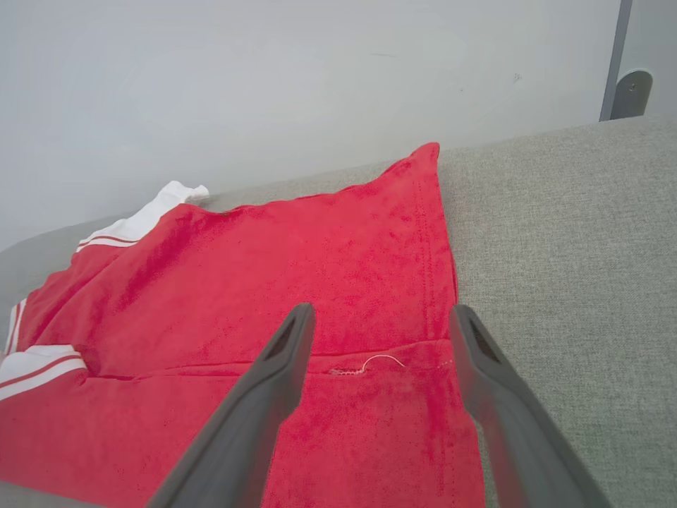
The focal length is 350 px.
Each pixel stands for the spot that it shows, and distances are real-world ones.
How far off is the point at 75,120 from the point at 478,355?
2.314 feet

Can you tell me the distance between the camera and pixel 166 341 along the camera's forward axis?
0.272 m

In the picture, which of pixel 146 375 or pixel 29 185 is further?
pixel 29 185

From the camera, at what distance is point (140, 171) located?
65.1 centimetres

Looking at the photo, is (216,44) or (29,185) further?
(29,185)

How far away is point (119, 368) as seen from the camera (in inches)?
10.75

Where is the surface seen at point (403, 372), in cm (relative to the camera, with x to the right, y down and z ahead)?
(3.4, 6.3, 18.3)

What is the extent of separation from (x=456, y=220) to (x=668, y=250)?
0.126 metres

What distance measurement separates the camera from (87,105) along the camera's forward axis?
1.799 feet

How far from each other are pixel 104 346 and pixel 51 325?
0.069 meters

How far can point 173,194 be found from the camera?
428 mm

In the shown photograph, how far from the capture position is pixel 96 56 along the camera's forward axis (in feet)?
1.568

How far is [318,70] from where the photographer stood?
0.439m

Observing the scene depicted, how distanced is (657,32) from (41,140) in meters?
0.896

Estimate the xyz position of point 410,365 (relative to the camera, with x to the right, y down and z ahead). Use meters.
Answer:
(0.038, 0.059, 0.183)

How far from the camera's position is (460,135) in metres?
0.473
